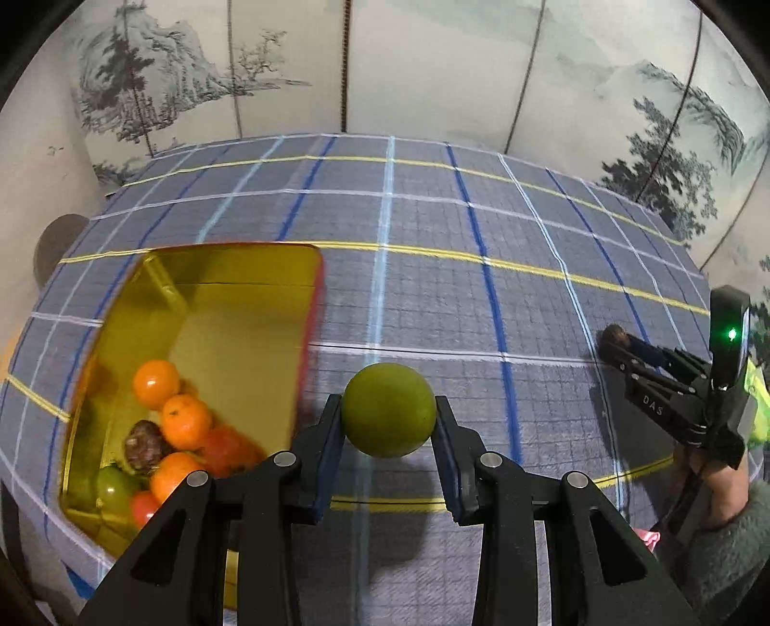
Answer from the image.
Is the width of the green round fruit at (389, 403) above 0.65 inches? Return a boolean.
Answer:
true
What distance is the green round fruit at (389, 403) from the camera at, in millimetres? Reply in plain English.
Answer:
Along the camera's viewing axis, the green round fruit at (389, 403) is 96 millimetres out.
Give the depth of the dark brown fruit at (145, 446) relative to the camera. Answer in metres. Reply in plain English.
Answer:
The estimated depth of the dark brown fruit at (145, 446) from the camera is 0.132 metres.
